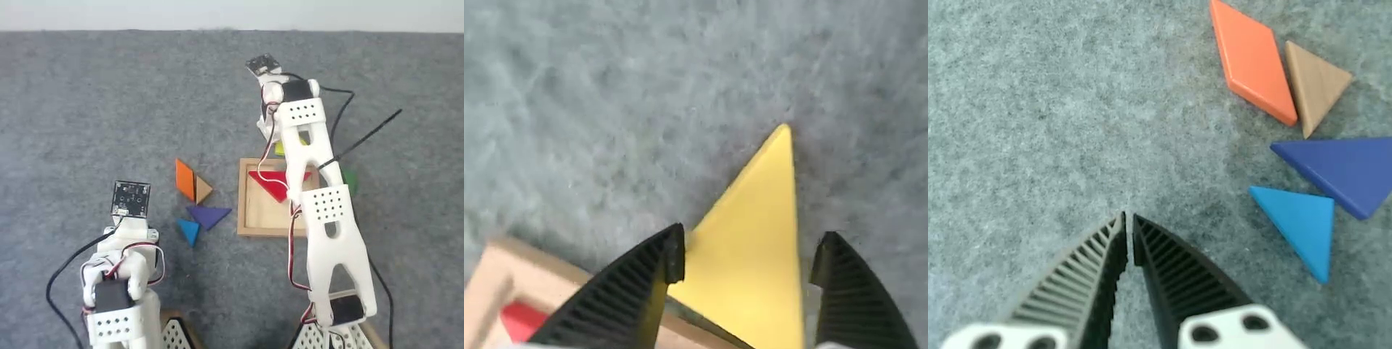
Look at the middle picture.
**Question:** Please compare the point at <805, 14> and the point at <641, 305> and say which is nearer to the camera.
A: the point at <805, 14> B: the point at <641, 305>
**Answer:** B

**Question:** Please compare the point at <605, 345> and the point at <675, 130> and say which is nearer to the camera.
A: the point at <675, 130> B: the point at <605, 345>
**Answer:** B

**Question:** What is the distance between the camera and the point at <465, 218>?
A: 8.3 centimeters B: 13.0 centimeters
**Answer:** B

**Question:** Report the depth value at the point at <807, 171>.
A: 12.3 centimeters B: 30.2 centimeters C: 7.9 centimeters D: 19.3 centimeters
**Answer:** A

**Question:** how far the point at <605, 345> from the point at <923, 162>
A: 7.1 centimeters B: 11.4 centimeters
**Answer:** B

